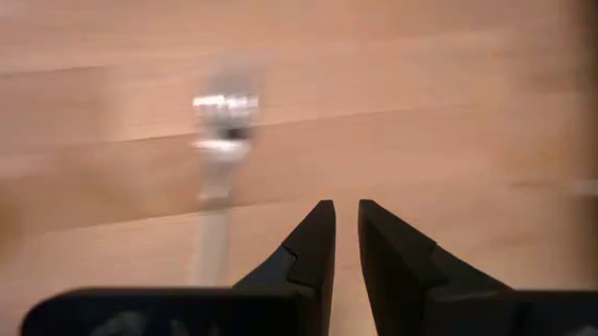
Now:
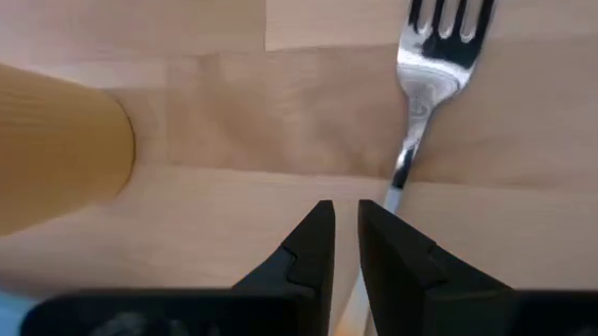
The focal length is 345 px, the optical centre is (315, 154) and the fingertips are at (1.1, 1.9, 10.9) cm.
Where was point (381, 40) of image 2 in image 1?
[188, 131]
